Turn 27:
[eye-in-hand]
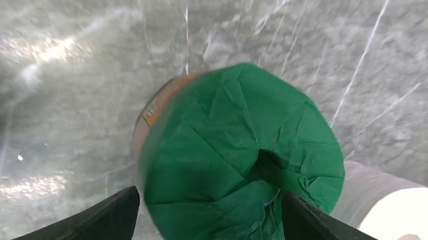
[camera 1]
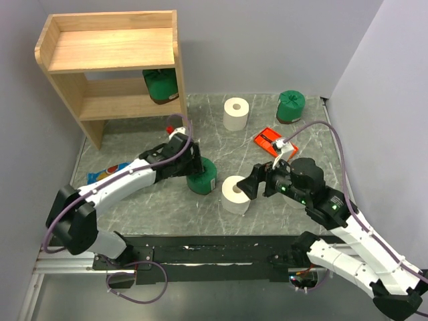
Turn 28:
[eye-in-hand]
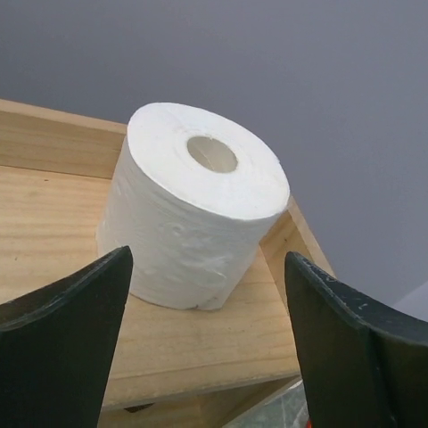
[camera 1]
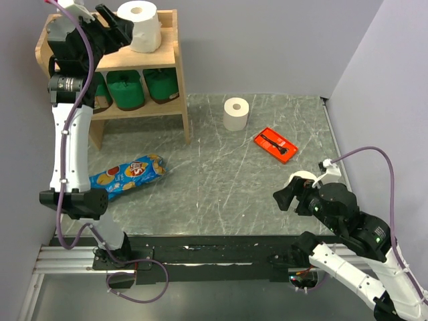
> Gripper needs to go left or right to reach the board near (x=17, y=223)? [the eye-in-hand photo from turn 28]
Left.
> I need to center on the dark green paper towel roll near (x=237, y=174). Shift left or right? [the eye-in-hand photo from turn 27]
Right.
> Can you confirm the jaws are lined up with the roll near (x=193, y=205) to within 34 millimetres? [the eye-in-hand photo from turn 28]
Yes.
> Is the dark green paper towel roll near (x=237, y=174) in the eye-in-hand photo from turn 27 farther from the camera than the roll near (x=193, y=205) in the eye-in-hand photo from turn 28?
No.
